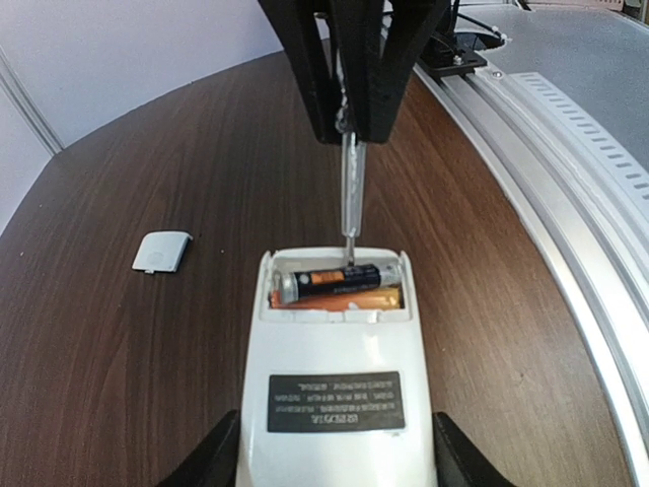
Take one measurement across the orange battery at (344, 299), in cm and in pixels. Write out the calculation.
Physical span ~ 4.3 cm
Edges: (270, 301), (400, 298)
Span in the image = sqrt((400 - 270)**2 + (301 - 298)**2) = 130 px
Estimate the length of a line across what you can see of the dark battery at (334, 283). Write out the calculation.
Physical span ~ 4.3 cm
Edges: (275, 288), (400, 278)
Span in the image = sqrt((400 - 275)**2 + (288 - 278)**2) = 125 px
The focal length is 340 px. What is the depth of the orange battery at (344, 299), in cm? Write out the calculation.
Depth = focal length * physical span / span in the image = 340 * 4.3 / 130 = 11.2 cm
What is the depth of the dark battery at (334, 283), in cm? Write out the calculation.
Depth = focal length * physical span / span in the image = 340 * 4.3 / 125 = 11.7 cm
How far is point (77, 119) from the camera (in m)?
0.550
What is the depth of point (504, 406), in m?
0.130
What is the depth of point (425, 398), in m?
0.087
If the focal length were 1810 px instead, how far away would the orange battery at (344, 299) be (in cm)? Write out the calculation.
Depth = focal length * physical span / span in the image = 1810 * 4.3 / 130 = 59.9 cm
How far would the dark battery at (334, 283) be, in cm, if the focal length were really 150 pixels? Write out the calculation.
Depth = focal length * physical span / span in the image = 150 * 4.3 / 125 = 5.2 cm
